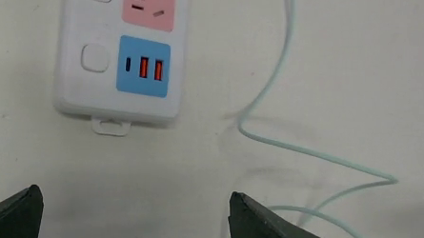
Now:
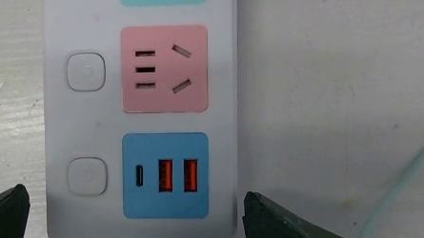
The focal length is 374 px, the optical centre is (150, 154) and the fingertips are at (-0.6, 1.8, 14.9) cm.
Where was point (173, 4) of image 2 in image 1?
out of view
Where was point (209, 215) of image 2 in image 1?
[166, 96]
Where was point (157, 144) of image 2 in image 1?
[141, 46]
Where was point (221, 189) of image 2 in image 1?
[175, 82]
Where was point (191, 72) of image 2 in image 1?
[164, 7]
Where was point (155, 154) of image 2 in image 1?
[139, 52]
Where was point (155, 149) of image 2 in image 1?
[140, 49]
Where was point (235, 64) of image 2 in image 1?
[188, 9]
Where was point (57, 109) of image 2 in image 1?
[78, 8]
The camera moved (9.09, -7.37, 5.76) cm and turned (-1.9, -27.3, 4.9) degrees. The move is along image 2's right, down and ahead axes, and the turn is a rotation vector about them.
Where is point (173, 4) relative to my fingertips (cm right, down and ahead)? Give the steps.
Match in image 1: out of view, so can't triangulate
Depth ≈ 14.5 cm
Right of the camera = (x − centre x) × depth / focal length = (173 − 150) × 14.5 / 374 = 0.9 cm
Down from the camera = (y − centre y) × depth / focal length = (4 − 154) × 14.5 / 374 = -5.8 cm
From the fingertips = (right, down, depth) − fingertips = (0.9, -5.8, 14.5) − (-0.6, 1.8, 14.9) = (1.5, -7.6, -0.4) cm
Would closing now pinch that exact spot? no
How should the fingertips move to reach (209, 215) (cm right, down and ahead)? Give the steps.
Match in image 1: (166, 96)
Lens distortion: small
With the camera's turn undone = (166, 96) rotated by (1.9, 27.3, -4.9) degrees = (357, 64)
Disparity in y = 64 − 215 = -151 px
Pixels from centre = 64 − 154 = -90 px
Depth = (focal length × move down − pixels from centre × move ahead) / disparity = (374 × (-7.37) − (-90) × 5.76) / (-151) = (-2756.38 − (-518.4)) / (-151) = -2237.98 / (-151) = 14.8 cm
Right of the camera = (x − centre x) × depth / focal length = (209 − 150) × 14.8 / 374 = 2.3 cm
Down from the camera = (y − centre y) × depth / focal length = (215 − 154) × 14.8 / 374 = 2.4 cm
From the fingertips = (right, down, depth) − fingertips = (2.3, 2.4, 14.8) − (-0.6, 1.8, 14.9) = (2.9, 0.6, -0.1) cm
Would closing now pinch that exact spot? maybe
